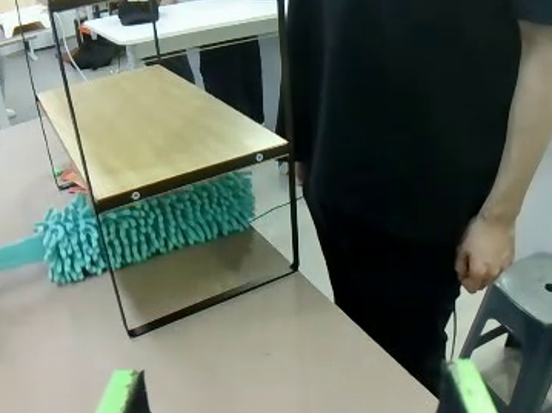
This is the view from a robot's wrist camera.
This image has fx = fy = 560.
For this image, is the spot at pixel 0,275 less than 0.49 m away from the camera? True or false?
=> false
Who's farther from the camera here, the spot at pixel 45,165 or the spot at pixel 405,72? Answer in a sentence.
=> Of the spot at pixel 45,165 and the spot at pixel 405,72, the more distant from the viewpoint is the spot at pixel 45,165.
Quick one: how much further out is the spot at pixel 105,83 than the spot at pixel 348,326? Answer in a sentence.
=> The spot at pixel 105,83 is more remote from the camera than the spot at pixel 348,326 by 0.239 m.
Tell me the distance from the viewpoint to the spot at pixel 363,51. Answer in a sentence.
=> The spot at pixel 363,51 sits 0.612 m from the camera.
